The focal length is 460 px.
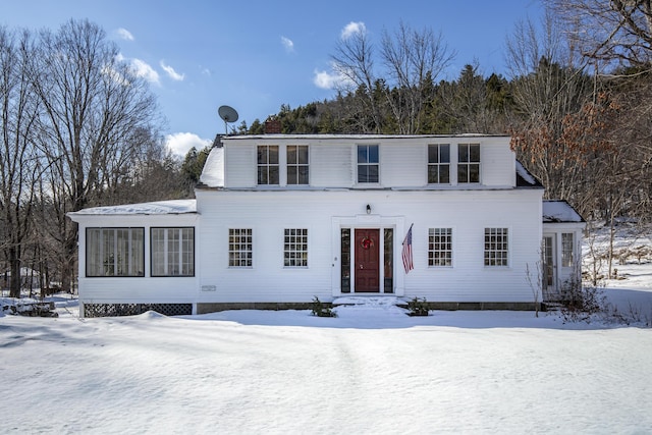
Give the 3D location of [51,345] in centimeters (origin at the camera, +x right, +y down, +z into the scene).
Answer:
(-510, 239, 852)

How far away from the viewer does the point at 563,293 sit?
15.6 metres

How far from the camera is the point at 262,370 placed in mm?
7410

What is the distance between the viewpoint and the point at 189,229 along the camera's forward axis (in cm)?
1514

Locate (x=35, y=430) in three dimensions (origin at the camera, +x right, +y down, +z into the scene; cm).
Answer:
(-312, 229, 492)

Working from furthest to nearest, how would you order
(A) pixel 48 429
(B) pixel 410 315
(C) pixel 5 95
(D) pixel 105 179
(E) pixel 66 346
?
1. (D) pixel 105 179
2. (C) pixel 5 95
3. (B) pixel 410 315
4. (E) pixel 66 346
5. (A) pixel 48 429

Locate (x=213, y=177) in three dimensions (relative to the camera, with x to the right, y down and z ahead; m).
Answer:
(-3.91, -1.38, 15.93)

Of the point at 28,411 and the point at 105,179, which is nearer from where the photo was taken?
the point at 28,411

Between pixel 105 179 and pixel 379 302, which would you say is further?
pixel 105 179

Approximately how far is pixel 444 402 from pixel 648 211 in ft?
30.8

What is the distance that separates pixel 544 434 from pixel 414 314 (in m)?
8.94

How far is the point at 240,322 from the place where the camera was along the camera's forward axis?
12.7m

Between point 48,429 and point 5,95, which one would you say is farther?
point 5,95

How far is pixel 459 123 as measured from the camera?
3512 centimetres

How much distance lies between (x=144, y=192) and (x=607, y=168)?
31.0m

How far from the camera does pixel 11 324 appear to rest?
10.6 metres

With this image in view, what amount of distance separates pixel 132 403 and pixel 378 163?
36.4ft

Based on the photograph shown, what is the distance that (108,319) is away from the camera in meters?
12.8

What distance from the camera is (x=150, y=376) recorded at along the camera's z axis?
6.92 metres

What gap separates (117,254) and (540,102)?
88.0 feet

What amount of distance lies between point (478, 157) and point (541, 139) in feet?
18.1

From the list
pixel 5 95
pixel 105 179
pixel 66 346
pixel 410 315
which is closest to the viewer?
pixel 66 346

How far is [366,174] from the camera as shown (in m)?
15.2
